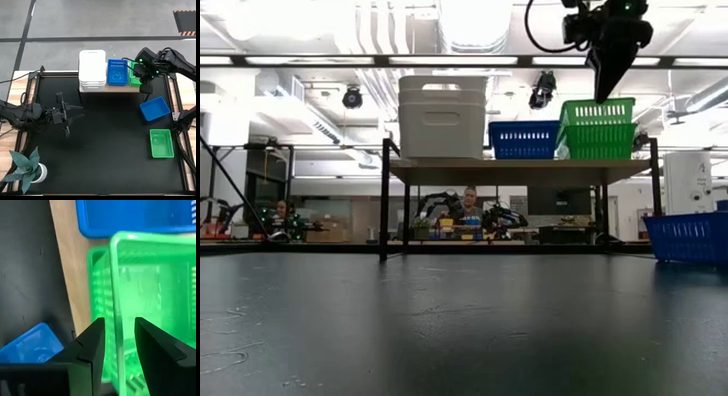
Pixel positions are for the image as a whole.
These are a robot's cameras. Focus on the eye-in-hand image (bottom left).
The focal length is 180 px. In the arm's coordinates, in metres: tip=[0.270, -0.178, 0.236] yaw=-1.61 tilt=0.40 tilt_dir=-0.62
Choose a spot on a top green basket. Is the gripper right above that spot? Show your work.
Top green basket: pixel (173, 303)
Spot straight below the gripper: (124, 328)
Error right in the image ≈ 0.091 m
Error up in the image ≈ 0.011 m
Image right, in the arm's axes = (cos(yaw), sin(yaw)) = (cos(-1.61), sin(-1.61)) = (-0.039, -0.999)
Image up, in the arm's axes = (-sin(yaw), cos(yaw)) = (0.999, -0.039)
Move = error right · image right + error up · image up = 0.091 · (-0.039, -0.999) + 0.011 · (0.999, -0.039) = (0.007, -0.091) m
New position = tip + move = (0.270, -0.178) + (0.007, -0.091) = (0.277, -0.269) m
Length of the move = √(0.007² + (-0.091)²) = 0.091 m
Lined up (within 0.02 m)? 0.091 ≥ 0.02, so no
